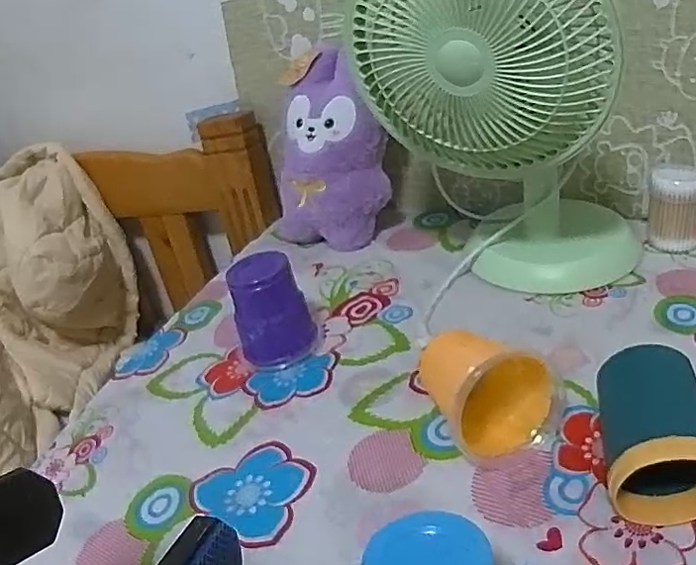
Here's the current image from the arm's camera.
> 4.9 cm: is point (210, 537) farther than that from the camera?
yep
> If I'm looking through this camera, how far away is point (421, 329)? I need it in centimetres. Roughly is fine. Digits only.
50
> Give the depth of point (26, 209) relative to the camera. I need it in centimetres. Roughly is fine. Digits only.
77
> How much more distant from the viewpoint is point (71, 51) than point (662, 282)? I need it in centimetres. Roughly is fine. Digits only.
34
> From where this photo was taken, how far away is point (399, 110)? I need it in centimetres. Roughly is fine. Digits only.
47
